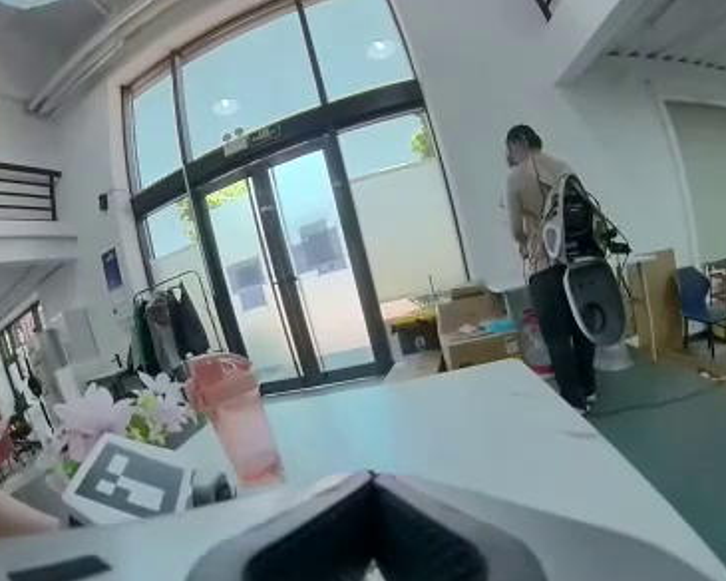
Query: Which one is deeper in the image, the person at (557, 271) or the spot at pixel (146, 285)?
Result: The spot at pixel (146, 285)
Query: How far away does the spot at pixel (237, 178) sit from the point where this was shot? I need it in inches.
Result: 115.8 inches
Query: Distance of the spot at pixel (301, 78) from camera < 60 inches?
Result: No
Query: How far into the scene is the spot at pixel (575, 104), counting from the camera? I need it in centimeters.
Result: 203.7 centimeters
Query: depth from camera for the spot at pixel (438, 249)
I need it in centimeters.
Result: 266.7 centimeters
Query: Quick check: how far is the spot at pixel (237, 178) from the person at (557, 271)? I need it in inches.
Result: 116.1 inches
